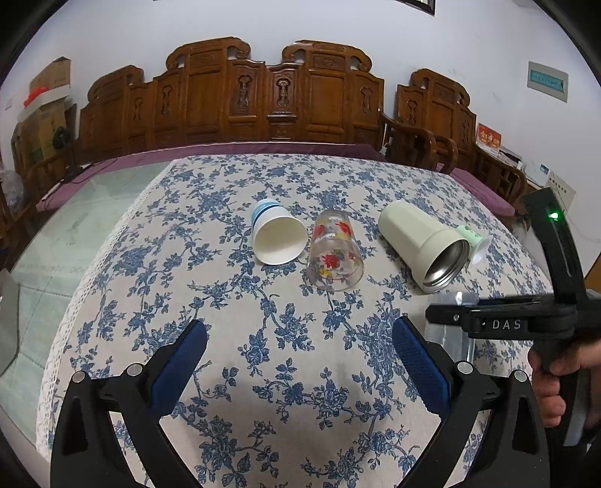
> From the camera, how far is the worktop near 157,240 (mm)? Leave out the unit.
324
> distance the worktop near 157,240 and the spot at 203,150
Report lengths in mm. Leave out the unit.
898
> How far is the spot at 477,173 beyond the spot at 202,86 as seen from the camera (mm)? Leave out the unit.
248
